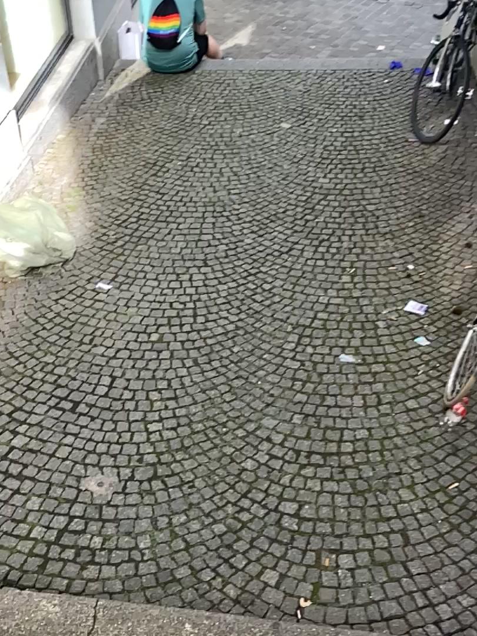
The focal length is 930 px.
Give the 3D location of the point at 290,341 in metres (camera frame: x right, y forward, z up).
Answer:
(0.25, 4.46, -0.11)

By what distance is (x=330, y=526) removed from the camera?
3470mm

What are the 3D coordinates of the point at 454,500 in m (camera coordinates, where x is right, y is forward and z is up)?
(0.82, 3.57, -0.69)

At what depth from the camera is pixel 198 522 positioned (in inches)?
137

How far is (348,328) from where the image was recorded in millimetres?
4537

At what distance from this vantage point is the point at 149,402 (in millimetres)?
4076

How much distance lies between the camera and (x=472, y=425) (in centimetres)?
389

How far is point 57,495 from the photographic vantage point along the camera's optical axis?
3.59 meters

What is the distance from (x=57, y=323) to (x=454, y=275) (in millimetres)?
2029

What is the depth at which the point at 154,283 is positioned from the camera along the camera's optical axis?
4.86m

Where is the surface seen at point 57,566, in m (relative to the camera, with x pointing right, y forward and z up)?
(-0.64, 3.28, -0.88)

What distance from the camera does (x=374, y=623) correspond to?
9.91 feet

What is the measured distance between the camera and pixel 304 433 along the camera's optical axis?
154 inches
